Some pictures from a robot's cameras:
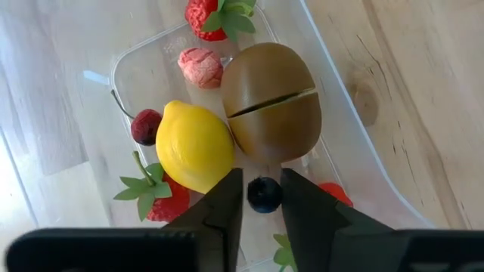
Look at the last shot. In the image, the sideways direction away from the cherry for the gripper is right.
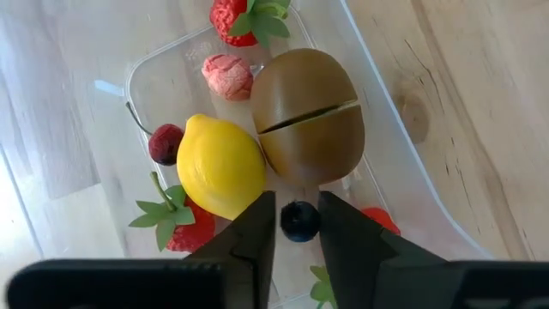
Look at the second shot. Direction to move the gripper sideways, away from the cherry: right.
